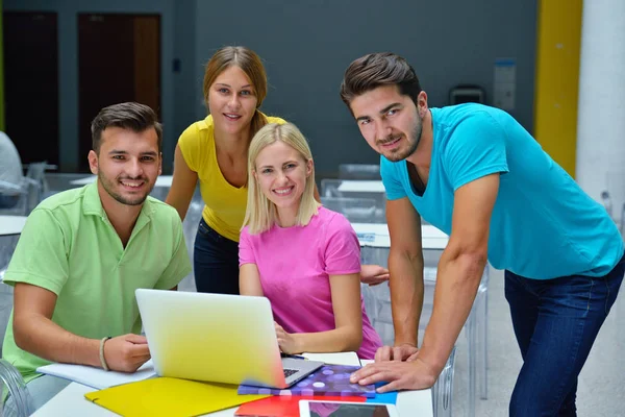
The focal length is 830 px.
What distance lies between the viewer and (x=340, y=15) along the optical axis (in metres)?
13.3

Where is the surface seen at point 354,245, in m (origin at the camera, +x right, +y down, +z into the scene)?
(0.12, 0.11, 2.43)

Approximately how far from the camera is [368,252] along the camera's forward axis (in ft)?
13.6

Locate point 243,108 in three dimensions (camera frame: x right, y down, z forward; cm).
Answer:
(-24, -34, 284)

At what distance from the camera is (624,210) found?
250 inches

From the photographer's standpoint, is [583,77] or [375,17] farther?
[375,17]

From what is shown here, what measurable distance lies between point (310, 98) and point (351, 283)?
1141 centimetres

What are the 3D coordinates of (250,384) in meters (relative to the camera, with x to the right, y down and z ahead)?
(-0.13, 0.38, 1.77)

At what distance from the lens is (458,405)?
382cm

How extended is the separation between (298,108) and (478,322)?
9783 mm

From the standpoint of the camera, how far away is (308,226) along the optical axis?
242cm

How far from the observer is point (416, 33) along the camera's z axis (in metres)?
13.2

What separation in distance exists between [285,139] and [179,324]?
0.87 metres

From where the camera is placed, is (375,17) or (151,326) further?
(375,17)

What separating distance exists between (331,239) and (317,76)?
11367 millimetres

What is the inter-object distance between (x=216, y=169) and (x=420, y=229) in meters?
1.01

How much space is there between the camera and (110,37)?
14.2 metres

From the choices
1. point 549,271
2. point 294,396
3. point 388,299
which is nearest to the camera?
point 294,396

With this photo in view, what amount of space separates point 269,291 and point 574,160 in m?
9.48

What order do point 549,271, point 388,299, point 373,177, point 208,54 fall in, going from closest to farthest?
point 549,271
point 388,299
point 373,177
point 208,54

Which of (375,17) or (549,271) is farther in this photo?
(375,17)

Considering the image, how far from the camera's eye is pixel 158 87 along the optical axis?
14195 mm

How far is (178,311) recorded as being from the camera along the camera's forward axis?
1.76 meters
